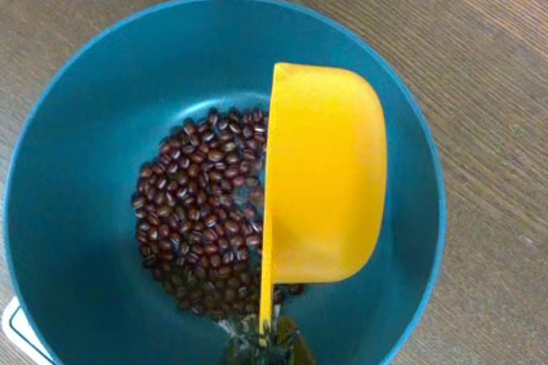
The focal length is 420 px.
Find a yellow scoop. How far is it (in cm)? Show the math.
Location: (326, 128)
Endpoints: (265, 197), (383, 202)
Size in the image = √((383 - 265)² + (202 - 197)²) = 118 px
Physical size ≈ 3.1 cm
Distance = focal length · physical size / size in the image = 420 · 3.1 / 118 = 11.0 cm
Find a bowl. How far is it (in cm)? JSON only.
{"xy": [181, 61], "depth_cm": 19.5}
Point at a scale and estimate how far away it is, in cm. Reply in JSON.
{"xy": [17, 328], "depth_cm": 24.1}
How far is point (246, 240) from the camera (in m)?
0.214
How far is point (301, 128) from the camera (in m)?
0.106
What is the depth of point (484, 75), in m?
0.265
